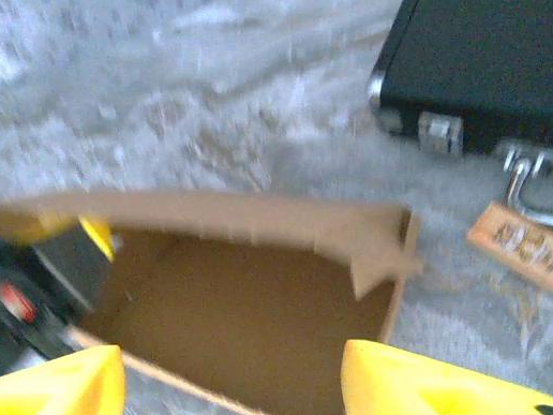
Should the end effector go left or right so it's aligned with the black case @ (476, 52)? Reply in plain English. With respect to the fingers, the black case is located on the right.
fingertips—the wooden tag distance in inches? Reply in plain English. The straight-line distance between the gripper tips and the wooden tag is 9.3 in.
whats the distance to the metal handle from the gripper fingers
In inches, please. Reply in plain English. Measured at the fingertips, my distance to the metal handle is 9.6 in.
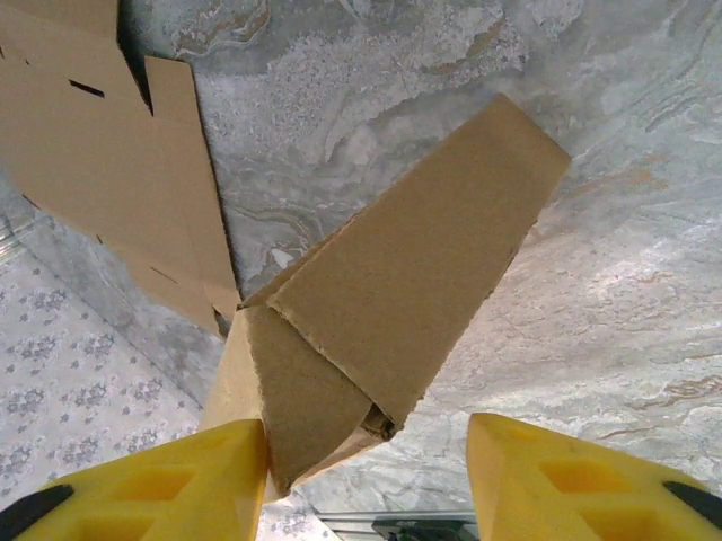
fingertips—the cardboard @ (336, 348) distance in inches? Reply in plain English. The straight-line distance between the gripper tips and the cardboard @ (336, 348) is 0.8 in.
